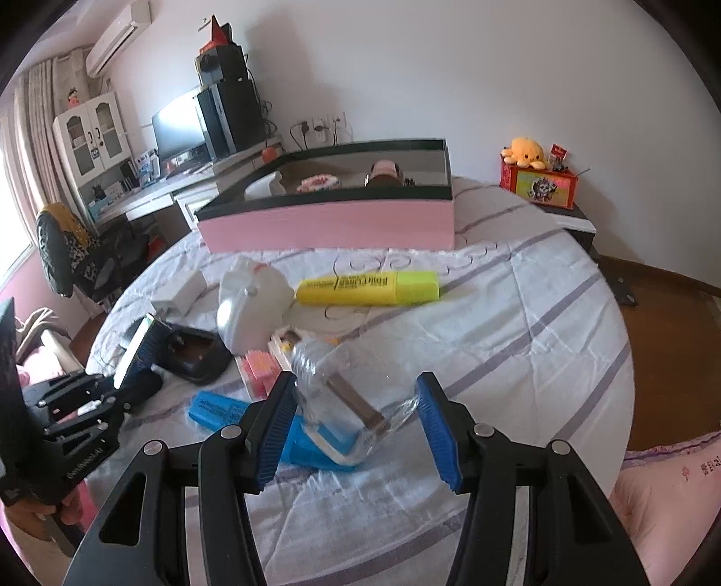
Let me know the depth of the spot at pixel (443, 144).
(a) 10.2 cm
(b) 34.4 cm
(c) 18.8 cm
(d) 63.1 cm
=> b
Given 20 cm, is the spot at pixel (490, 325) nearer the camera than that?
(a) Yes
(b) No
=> a
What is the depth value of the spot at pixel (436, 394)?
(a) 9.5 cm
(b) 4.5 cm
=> a
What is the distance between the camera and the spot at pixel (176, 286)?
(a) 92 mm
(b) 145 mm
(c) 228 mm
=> c
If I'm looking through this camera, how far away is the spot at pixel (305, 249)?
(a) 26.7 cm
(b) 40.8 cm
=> a
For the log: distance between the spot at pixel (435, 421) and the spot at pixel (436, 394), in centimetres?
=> 1.2 cm.
